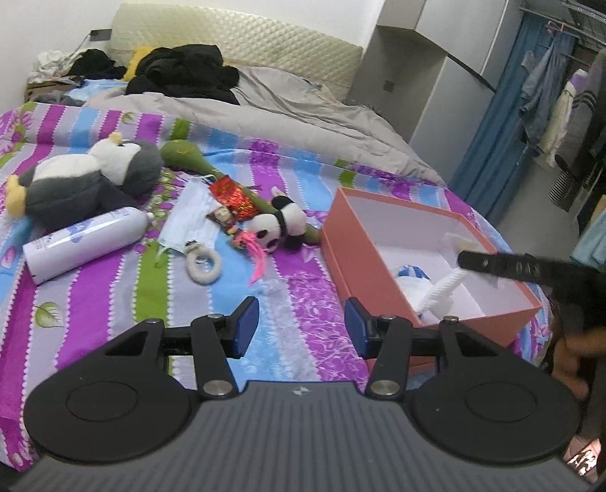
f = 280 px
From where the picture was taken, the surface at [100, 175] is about 38.2 centimeters away.
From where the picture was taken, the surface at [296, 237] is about 50.8 centimeters away.
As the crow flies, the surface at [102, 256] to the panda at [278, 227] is 29.5 centimeters.
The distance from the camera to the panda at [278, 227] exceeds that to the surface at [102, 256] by 11.6 centimeters.
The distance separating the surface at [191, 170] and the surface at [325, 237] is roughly 34.4 centimeters.
